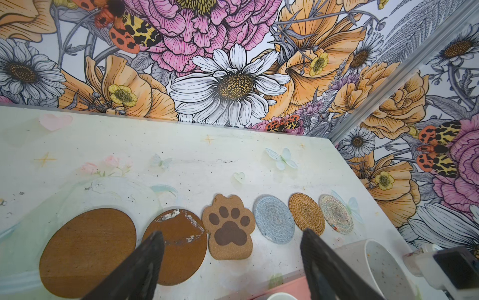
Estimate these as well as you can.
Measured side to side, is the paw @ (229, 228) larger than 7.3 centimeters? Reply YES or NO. YES
